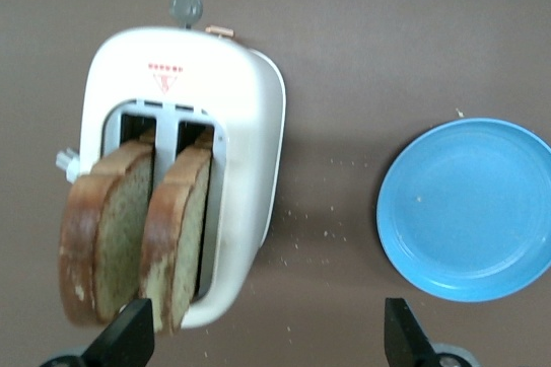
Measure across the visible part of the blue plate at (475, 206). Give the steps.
Physical span ≈ 19.7 cm
Edge pixels: (474, 119), (474, 301)
Span in pixels = 301 − 119 = 182 px
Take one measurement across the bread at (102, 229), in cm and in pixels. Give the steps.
Physical span ≈ 10.1 cm
Edge pixels: (91, 322), (113, 152)
Span in pixels = √((113 − 91)² + (322 − 152)²) = 171 px
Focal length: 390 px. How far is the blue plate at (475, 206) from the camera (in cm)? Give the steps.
Depth = focal length × physical span ÷ span in pixels = 390 × 19.7 ÷ 182 = 42.2 cm
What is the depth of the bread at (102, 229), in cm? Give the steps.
Depth = focal length × physical span ÷ span in pixels = 390 × 10.1 ÷ 171 = 23.0 cm
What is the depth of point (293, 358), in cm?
47.3
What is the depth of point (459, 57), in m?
0.403
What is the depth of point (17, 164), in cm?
45.0
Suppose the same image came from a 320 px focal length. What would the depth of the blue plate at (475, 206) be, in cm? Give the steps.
Depth = focal length × physical span ÷ span in pixels = 320 × 19.7 ÷ 182 = 34.6 cm
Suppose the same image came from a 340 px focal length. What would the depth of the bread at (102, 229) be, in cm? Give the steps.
Depth = focal length × physical span ÷ span in pixels = 340 × 10.1 ÷ 171 = 20.1 cm
